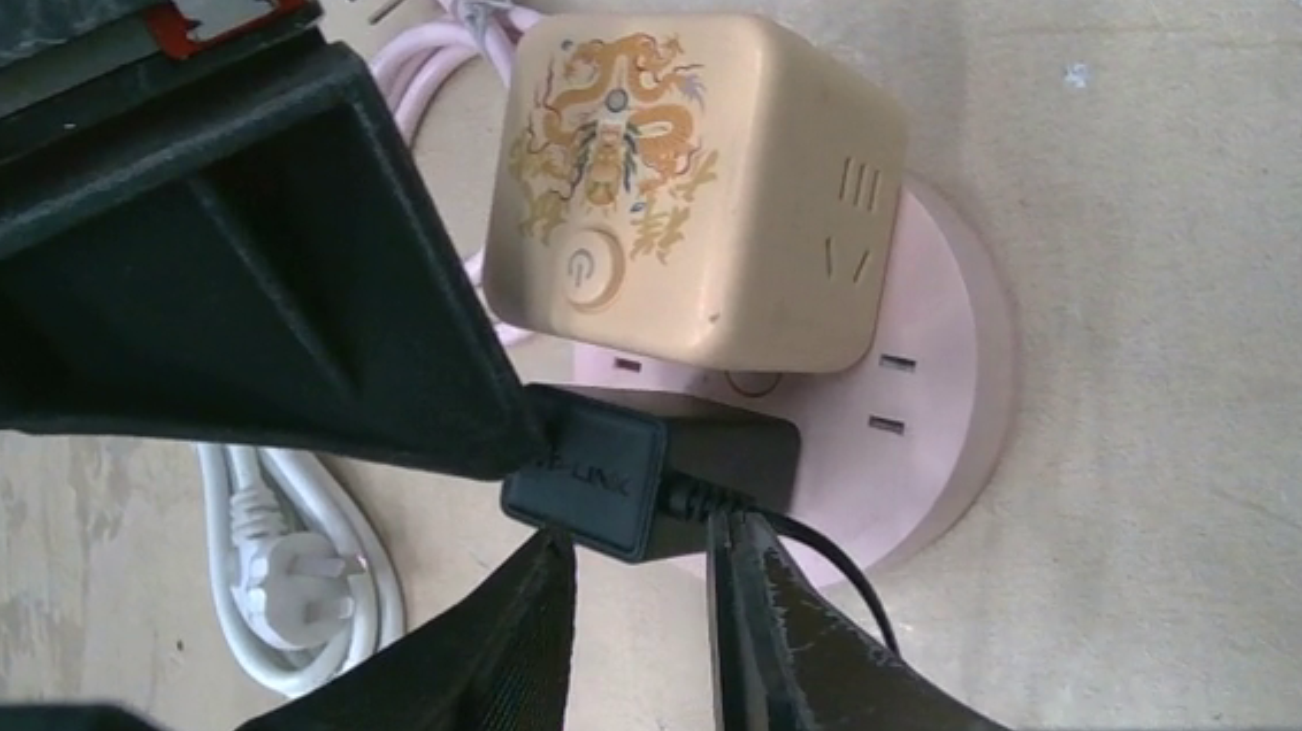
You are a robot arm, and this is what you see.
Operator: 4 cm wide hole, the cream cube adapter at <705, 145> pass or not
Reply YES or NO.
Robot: NO
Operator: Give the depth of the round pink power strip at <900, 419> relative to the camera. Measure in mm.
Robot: The range from the camera to the round pink power strip at <900, 419> is 200 mm.
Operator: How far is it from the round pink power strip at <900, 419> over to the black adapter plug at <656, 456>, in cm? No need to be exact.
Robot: The distance separating the round pink power strip at <900, 419> and the black adapter plug at <656, 456> is roughly 6 cm.
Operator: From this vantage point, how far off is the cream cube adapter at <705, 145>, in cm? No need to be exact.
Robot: From where the picture was taken, the cream cube adapter at <705, 145> is about 15 cm away.
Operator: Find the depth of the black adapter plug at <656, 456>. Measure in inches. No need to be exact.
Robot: The distance between the lens and the black adapter plug at <656, 456> is 6 in.
